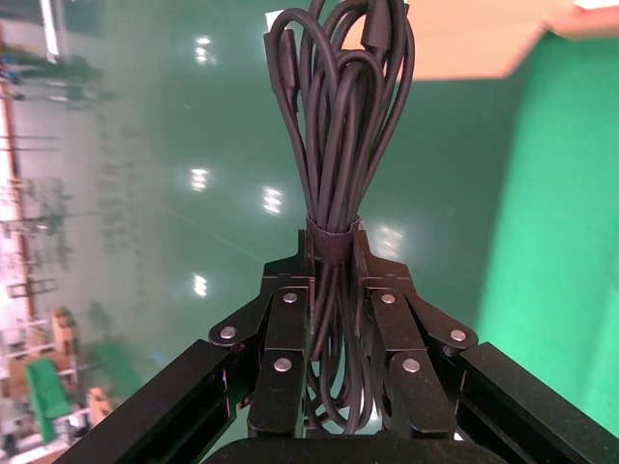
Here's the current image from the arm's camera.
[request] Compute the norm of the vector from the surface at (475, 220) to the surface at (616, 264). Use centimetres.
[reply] I'd say 13.4 cm.
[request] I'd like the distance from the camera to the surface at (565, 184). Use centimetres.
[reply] I'd say 39.3 cm.
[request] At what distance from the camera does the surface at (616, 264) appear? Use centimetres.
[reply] The depth is 37.4 cm.
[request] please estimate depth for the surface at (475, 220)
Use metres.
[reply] That's 0.459 m.
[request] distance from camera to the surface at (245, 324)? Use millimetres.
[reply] That's 114 mm.
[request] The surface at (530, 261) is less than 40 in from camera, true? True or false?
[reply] True
